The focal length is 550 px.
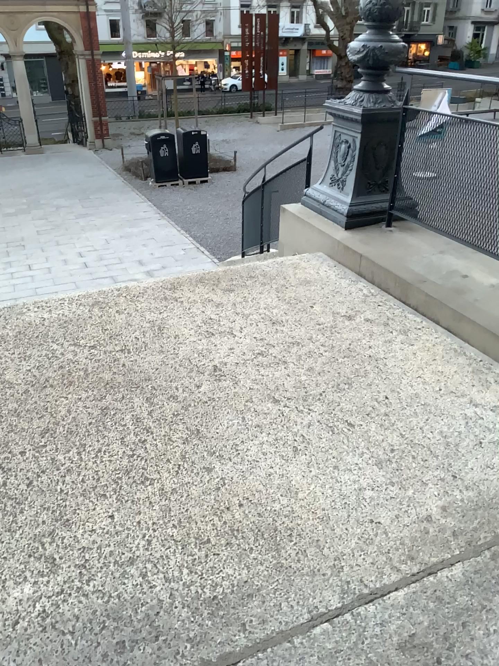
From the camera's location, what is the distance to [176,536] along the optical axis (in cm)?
173

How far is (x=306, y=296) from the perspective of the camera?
330 centimetres

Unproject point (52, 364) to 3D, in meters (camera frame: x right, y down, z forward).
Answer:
(-0.94, 0.18, 2.64)

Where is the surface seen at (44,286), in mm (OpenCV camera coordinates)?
(-1413, -274, 3811)

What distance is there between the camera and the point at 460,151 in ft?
10.3

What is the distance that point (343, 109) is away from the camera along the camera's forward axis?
3812mm

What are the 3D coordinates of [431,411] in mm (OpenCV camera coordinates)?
(761, 354, 2291)

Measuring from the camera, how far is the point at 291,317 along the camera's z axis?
121 inches

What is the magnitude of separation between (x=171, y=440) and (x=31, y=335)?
1181 millimetres

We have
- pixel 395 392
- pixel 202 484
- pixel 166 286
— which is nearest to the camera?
pixel 202 484

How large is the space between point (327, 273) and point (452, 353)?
3.75 ft

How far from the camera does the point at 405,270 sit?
3.23m

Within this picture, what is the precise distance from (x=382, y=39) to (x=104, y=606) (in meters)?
3.57

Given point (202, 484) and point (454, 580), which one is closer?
point (454, 580)

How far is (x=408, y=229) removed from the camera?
384cm

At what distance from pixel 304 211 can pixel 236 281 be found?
3.42 feet

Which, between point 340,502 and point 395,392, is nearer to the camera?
point 340,502

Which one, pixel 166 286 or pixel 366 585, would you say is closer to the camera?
pixel 366 585

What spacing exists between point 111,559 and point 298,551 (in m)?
0.57

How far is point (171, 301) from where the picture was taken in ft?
10.6

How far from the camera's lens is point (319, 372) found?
8.44 ft

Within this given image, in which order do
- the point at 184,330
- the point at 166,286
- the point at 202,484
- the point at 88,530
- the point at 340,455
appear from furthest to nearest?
the point at 166,286, the point at 184,330, the point at 340,455, the point at 202,484, the point at 88,530

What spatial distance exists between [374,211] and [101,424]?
102 inches
